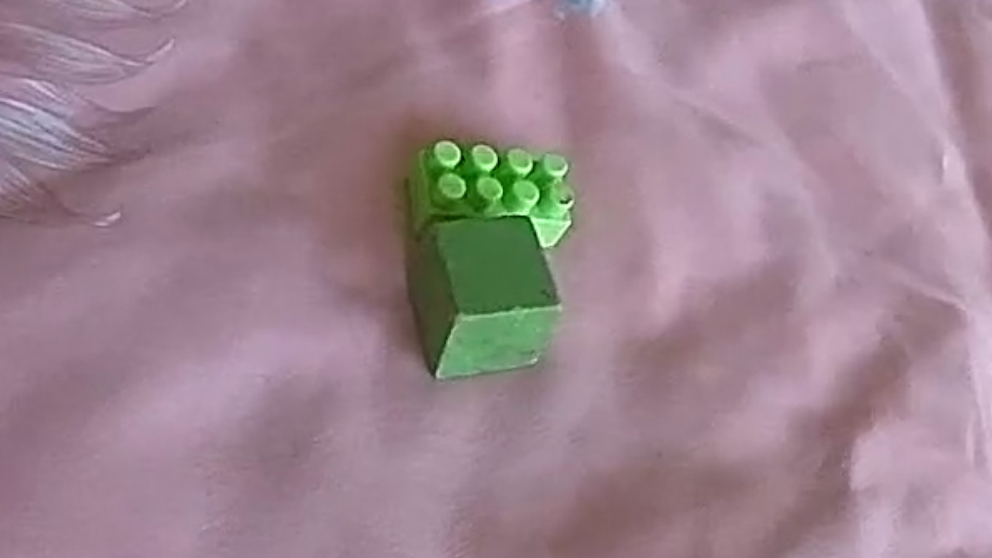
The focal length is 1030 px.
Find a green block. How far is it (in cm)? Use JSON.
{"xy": [486, 308], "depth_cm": 25.2}
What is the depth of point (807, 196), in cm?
33.1
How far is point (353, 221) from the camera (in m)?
0.286
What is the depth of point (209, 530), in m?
0.230
